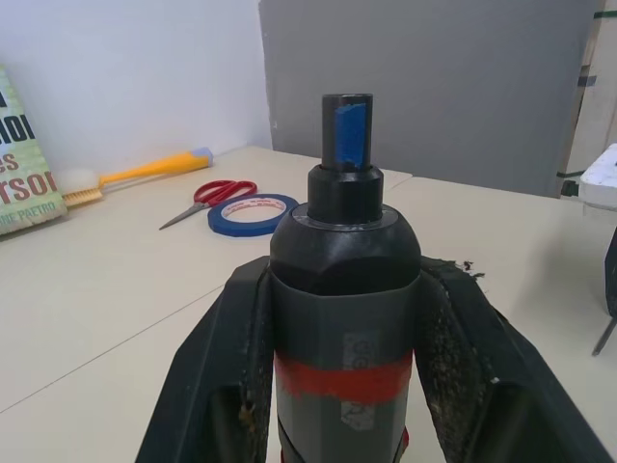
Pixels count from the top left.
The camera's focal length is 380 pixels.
Camera-to-spot at x=103, y=197 range?
550 millimetres
Camera-to-spot at x=264, y=27 range?
722 millimetres
Camera-to-spot at x=556, y=268 range?
301 millimetres
Camera-to-spot at x=461, y=276 range?
78 millimetres
